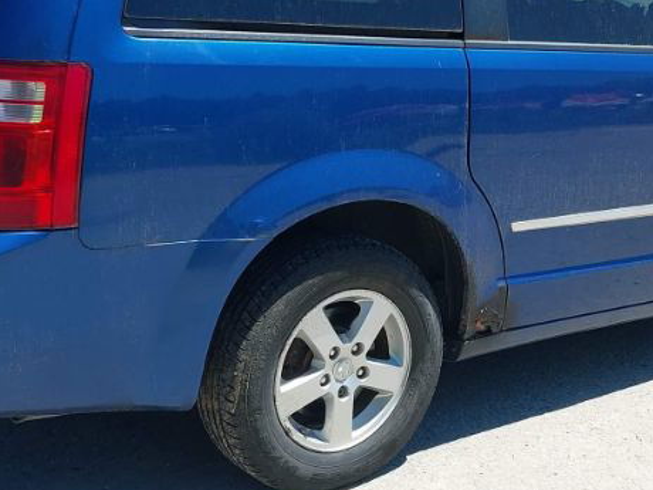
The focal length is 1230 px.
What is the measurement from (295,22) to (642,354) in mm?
2466

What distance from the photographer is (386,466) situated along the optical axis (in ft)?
13.5

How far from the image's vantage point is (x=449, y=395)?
4.76m

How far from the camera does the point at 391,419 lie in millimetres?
3933

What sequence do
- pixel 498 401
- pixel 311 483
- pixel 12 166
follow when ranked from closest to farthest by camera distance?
pixel 12 166 → pixel 311 483 → pixel 498 401

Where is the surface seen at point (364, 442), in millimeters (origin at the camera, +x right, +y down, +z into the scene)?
(120, 620, 3882)

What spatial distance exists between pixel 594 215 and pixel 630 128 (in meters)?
0.35

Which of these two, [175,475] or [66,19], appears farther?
[175,475]

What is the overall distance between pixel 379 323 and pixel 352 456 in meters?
0.43

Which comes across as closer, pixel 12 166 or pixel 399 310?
pixel 12 166

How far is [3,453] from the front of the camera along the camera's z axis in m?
4.19

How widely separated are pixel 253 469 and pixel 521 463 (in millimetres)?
971

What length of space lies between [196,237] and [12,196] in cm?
50

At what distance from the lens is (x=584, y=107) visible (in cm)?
418

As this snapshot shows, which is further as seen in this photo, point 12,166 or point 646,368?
point 646,368

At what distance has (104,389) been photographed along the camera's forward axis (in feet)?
11.2

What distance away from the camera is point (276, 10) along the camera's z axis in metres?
3.50

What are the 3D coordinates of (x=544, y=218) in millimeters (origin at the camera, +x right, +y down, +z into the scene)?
(748, -92, 4168)

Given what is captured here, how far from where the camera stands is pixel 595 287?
4425 mm

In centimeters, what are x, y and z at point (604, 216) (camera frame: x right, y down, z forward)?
(100, -10, 434)

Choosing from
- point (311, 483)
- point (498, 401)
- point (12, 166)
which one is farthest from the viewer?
point (498, 401)

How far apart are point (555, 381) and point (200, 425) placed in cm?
144

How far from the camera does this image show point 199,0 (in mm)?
3375
